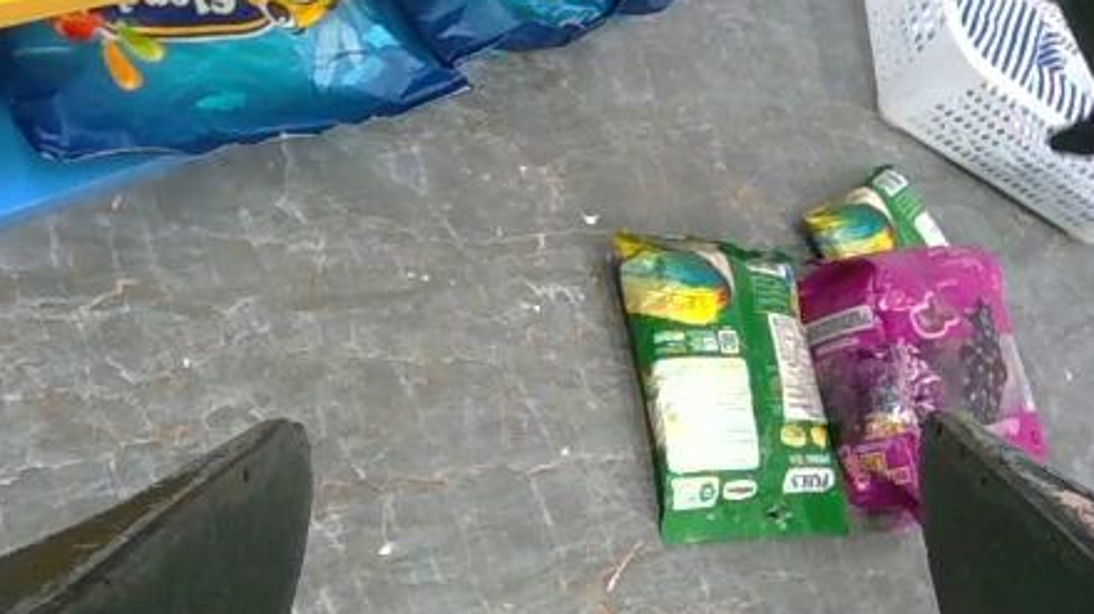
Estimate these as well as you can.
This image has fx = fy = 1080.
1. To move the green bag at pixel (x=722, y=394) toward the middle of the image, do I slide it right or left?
left
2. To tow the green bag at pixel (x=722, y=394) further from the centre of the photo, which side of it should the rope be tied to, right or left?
right
